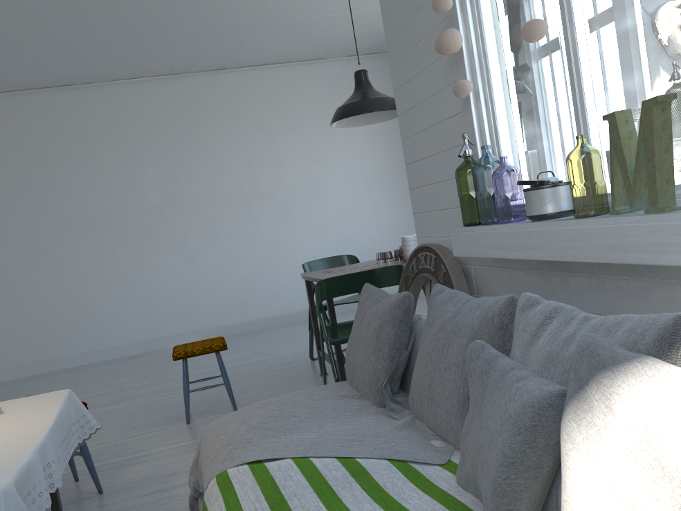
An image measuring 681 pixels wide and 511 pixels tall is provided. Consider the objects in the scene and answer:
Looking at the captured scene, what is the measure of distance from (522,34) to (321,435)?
5.33 feet

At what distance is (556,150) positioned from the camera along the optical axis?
2.36 m

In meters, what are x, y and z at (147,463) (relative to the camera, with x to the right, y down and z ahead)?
(-1.25, 1.35, 3.95)

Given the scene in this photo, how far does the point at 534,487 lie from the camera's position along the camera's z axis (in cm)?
136

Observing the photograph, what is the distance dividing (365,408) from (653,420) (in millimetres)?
1622

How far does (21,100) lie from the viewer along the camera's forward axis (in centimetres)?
797

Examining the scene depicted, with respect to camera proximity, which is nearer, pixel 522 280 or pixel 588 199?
pixel 522 280

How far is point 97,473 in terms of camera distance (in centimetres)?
393

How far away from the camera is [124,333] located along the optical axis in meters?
8.33

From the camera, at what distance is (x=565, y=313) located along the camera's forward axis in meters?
1.65

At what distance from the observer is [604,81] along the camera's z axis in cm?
205

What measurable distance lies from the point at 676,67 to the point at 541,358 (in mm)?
926

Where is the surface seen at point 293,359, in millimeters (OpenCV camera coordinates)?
(-491, 1079, 6339)

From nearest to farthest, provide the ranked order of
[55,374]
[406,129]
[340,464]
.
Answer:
1. [340,464]
2. [406,129]
3. [55,374]

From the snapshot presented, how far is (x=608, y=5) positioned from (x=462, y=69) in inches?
34.9

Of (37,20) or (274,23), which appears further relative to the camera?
(274,23)

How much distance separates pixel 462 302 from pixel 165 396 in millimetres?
4150

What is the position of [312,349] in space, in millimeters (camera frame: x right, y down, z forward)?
(-279, 933, 6087)

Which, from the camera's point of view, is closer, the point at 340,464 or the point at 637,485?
the point at 637,485

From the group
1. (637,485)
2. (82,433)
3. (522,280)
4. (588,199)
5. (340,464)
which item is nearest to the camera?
(637,485)

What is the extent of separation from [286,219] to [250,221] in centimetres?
53

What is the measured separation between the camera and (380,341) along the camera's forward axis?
8.80 ft

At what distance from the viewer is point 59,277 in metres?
8.11
